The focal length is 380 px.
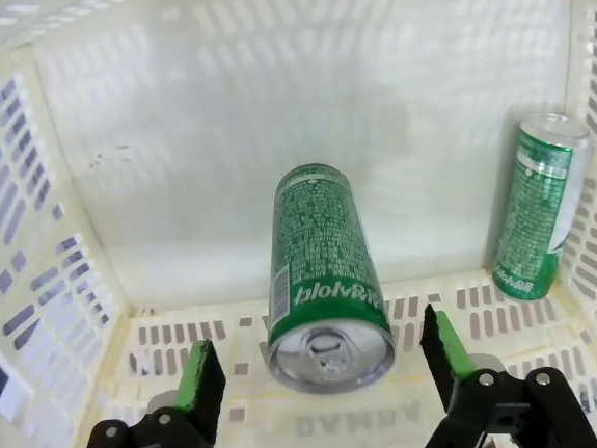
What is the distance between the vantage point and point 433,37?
195mm

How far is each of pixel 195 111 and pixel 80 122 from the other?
3.25 inches

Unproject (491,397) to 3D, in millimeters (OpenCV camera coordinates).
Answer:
(51, 45, 83)

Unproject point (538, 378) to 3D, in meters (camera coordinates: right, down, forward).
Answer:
(0.066, 0.042, 0.083)

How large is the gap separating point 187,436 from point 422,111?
21.3cm

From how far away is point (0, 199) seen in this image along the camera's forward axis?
166mm

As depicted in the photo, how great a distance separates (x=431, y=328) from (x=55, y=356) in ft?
0.72

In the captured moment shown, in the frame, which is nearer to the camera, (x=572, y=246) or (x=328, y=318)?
(x=328, y=318)

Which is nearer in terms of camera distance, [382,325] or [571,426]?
[571,426]

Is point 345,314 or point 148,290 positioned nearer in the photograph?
point 345,314

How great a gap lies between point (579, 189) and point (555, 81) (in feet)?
0.25

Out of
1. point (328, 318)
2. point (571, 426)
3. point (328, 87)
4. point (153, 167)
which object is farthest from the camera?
point (153, 167)

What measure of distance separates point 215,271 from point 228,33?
0.568 ft

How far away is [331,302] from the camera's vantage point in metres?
0.14

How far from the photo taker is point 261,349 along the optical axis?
10.23 inches

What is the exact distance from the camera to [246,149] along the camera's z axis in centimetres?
23.4

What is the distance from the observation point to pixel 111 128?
221mm

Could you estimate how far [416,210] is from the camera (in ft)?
0.85

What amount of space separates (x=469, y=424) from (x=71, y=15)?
0.831 ft

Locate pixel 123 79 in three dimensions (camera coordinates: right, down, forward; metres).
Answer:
(-0.108, -0.089, 0.204)

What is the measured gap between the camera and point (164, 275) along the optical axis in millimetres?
287

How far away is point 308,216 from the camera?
0.617ft

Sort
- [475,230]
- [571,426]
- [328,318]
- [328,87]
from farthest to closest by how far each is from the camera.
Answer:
[475,230] → [328,87] → [328,318] → [571,426]
